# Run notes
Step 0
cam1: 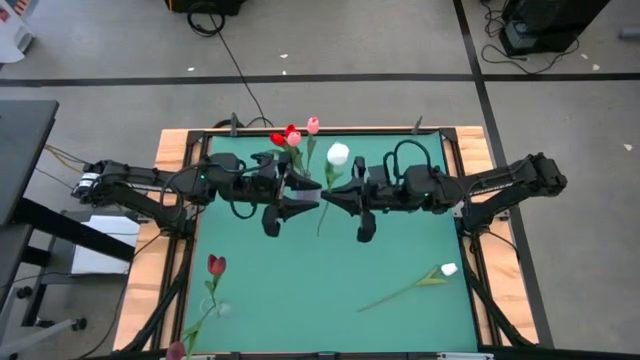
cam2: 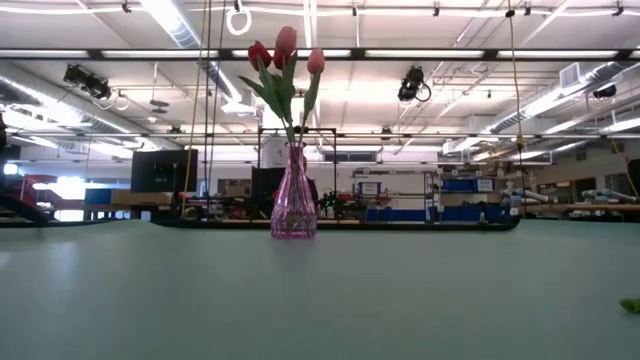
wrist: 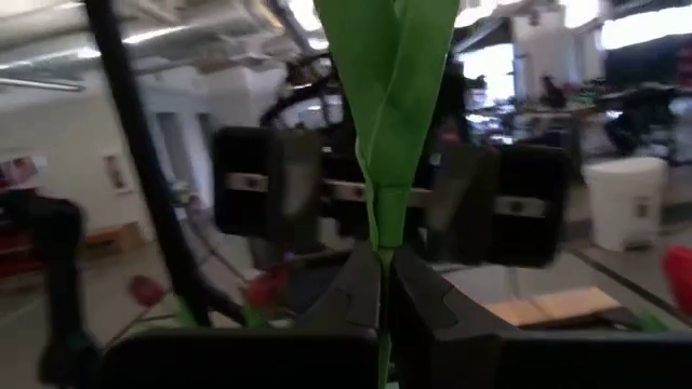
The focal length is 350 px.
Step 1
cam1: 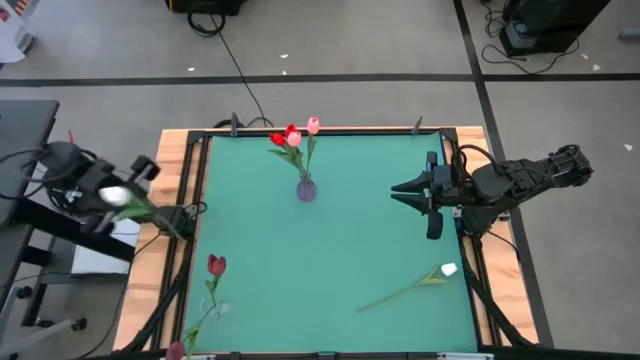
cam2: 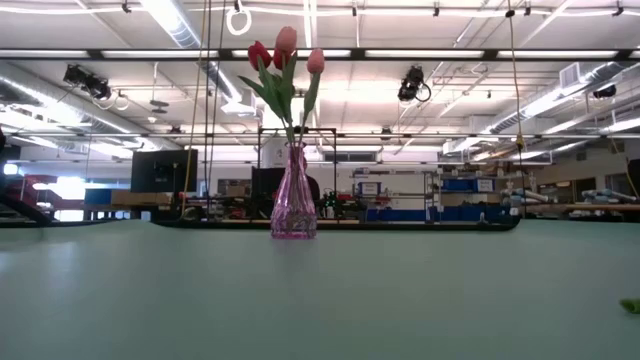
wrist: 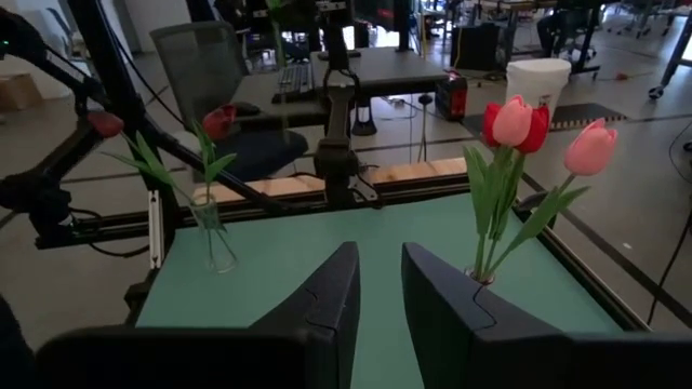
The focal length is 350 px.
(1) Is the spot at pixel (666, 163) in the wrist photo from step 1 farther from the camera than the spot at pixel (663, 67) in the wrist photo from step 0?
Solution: nope
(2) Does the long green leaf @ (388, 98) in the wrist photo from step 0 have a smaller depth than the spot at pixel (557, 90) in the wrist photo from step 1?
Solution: yep
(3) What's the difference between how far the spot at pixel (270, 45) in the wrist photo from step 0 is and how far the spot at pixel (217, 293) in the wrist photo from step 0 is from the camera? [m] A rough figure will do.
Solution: 4.3 m
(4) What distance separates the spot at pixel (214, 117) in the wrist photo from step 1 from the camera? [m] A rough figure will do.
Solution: 0.5 m
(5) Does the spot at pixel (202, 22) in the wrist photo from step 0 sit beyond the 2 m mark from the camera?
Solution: yep
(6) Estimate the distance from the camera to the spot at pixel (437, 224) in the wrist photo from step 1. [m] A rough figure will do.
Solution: 0.7 m
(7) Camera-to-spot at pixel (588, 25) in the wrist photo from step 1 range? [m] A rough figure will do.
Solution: 3.9 m
